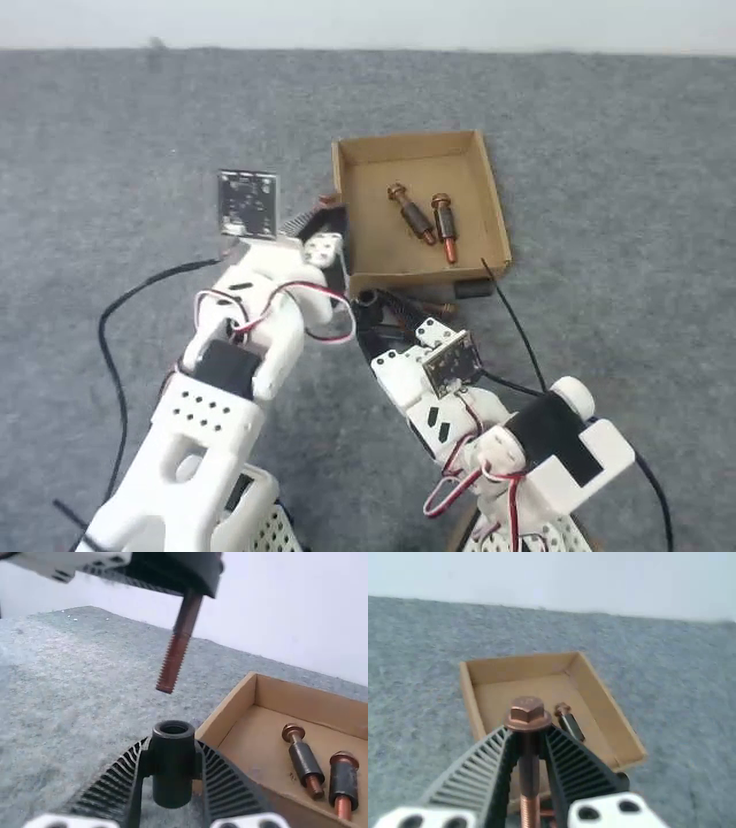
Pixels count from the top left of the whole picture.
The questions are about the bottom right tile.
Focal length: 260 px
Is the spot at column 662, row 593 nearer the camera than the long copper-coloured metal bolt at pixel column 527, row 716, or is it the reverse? The long copper-coloured metal bolt at pixel column 527, row 716
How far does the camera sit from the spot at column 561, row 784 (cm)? 8.6 cm
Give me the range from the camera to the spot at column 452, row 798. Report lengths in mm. 78 mm
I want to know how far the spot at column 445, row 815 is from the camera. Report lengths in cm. 6.9 cm
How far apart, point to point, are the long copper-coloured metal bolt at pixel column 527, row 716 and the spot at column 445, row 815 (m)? 0.050 m
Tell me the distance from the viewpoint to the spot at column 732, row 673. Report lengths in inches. 16.7 in
